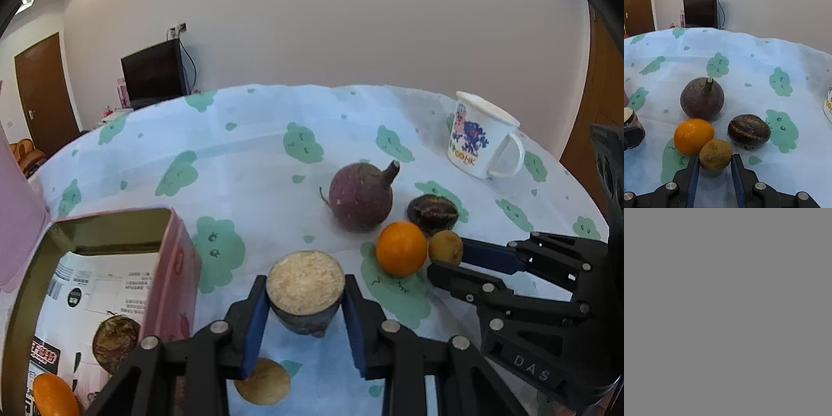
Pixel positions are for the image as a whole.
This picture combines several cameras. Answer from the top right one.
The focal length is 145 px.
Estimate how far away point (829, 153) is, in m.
0.136
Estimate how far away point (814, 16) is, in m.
0.645
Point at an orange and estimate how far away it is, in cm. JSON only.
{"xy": [694, 135], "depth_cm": 12.8}
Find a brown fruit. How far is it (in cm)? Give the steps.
Pixel: (715, 154)
Opposite edges: (703, 169), (727, 142)
Size in the image = sqrt((727 - 703)**2 + (169 - 142)**2) = 36 px
True size ~ 2.9 cm
Depth = focal length * true size / size in the image = 145 * 2.9 / 36 = 11.7 cm
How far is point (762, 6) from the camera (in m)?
0.945
